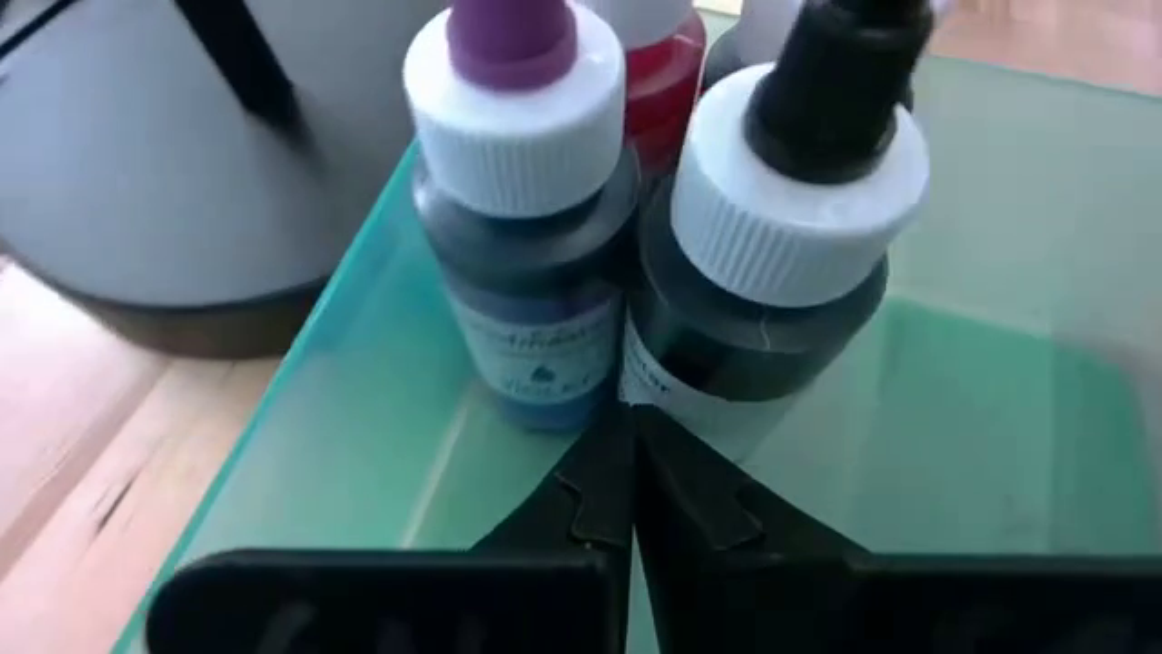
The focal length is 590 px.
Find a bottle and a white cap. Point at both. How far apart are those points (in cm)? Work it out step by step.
Bottle: pixel (514, 62), depth ≈ 7.0 cm
White cap: pixel (785, 238), depth ≈ 6.8 cm
Difference across the image ≈ 3.8 cm
Depth difference = 7.0 - 6.8 = 0.2 cm
Total distance = √(difference across the image² + depth difference²) = √(3.8² + 0.2²) = 3.8 cm
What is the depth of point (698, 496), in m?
0.071
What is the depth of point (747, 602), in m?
0.054
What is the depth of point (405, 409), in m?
0.151
